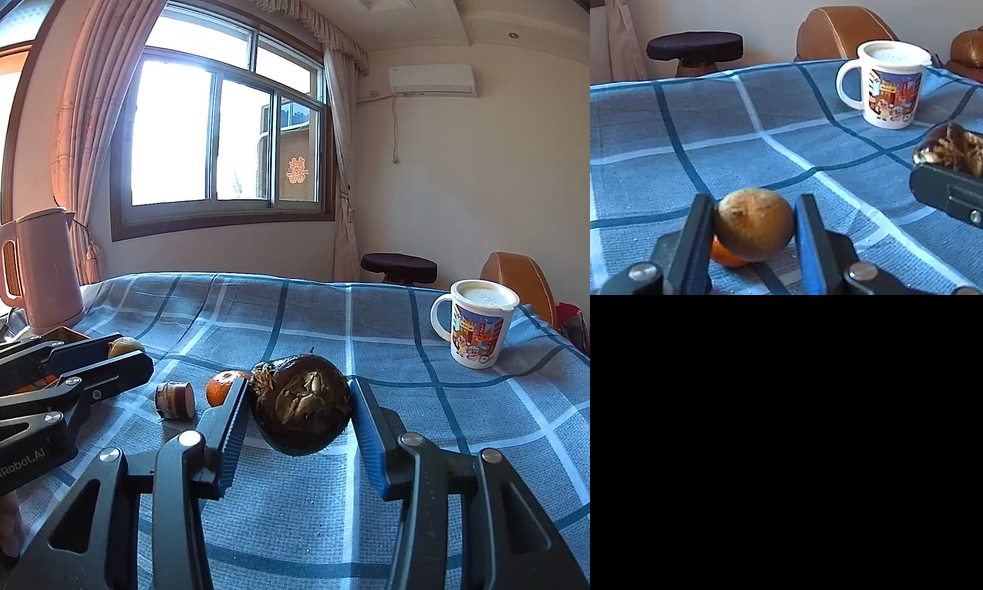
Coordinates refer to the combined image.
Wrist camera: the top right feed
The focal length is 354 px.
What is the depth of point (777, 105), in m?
0.46
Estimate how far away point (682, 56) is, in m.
2.02
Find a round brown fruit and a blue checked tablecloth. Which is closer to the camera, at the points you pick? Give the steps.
Round brown fruit: pixel (755, 224), depth ≈ 10.8 cm
Blue checked tablecloth: pixel (625, 160), depth ≈ 35.3 cm
Comparison: 10.8 < 35.3
Closer: round brown fruit
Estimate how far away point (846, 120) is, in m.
0.47
